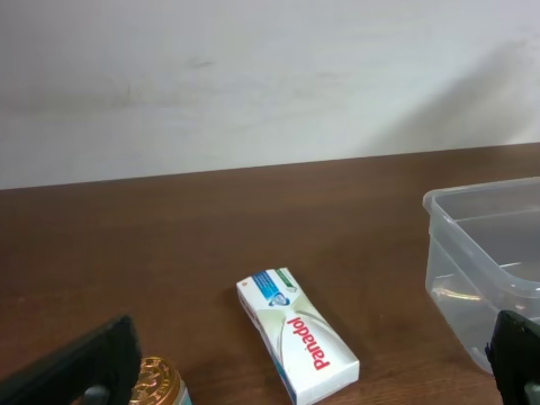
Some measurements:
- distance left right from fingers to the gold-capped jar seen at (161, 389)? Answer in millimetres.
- left by 90 mm
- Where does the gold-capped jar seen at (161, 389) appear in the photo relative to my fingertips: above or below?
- below
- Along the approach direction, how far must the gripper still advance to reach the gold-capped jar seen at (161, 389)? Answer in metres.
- 0.07 m
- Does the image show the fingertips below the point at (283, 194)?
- yes
